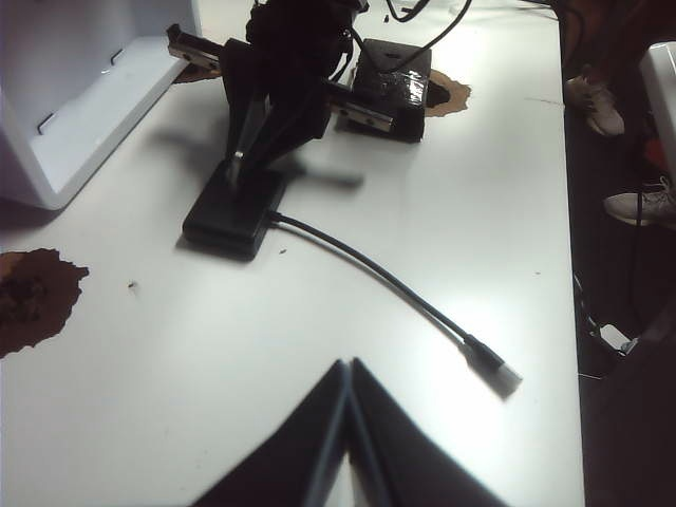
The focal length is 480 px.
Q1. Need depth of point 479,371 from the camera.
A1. approx. 28.8 cm

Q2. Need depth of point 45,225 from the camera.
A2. approx. 35.0 cm

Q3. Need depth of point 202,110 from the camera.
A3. approx. 43.3 cm

